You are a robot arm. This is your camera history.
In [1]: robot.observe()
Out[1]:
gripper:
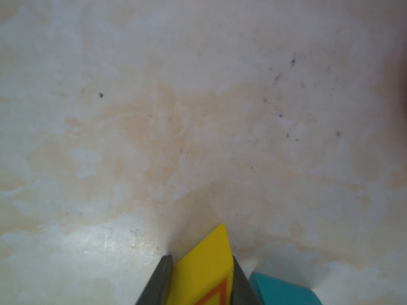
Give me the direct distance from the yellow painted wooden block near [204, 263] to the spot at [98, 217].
0.058 m
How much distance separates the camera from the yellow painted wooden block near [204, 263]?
0.078 m
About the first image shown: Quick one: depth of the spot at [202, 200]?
0.086 m
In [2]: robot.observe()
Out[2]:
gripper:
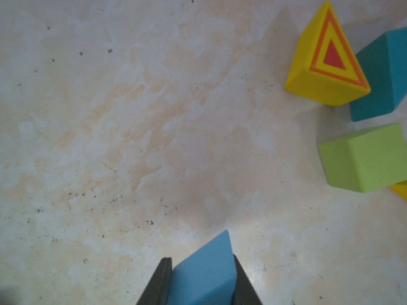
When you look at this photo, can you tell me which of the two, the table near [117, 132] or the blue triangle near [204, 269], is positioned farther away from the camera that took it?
the table
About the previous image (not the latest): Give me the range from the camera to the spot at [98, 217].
0.085 m
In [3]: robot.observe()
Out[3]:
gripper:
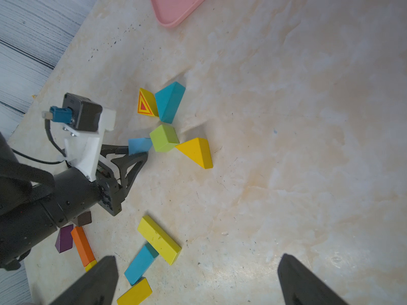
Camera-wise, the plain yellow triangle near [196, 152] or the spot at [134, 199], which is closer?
the plain yellow triangle near [196, 152]
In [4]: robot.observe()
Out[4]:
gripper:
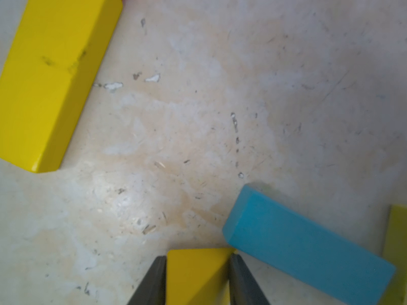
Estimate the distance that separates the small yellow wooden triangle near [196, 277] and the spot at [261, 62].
0.103 m
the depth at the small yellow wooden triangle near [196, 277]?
0.071 m
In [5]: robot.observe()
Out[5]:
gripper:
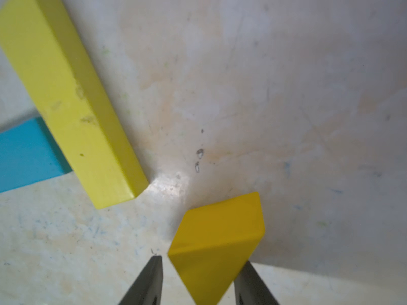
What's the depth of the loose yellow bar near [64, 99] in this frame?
0.072 m
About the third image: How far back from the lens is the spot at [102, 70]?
0.370 m
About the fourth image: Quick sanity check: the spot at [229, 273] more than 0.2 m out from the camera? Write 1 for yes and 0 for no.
0
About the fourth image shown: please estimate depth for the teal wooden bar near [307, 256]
0.084 m
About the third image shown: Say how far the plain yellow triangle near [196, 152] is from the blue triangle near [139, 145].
0.118 m
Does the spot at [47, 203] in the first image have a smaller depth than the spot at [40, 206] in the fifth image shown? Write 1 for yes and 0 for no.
1
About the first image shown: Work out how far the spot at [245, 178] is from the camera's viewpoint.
0.085 m
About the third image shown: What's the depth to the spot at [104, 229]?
0.377 m
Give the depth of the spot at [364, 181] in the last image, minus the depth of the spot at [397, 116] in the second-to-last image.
-0.028 m
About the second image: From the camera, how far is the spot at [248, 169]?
0.130 m
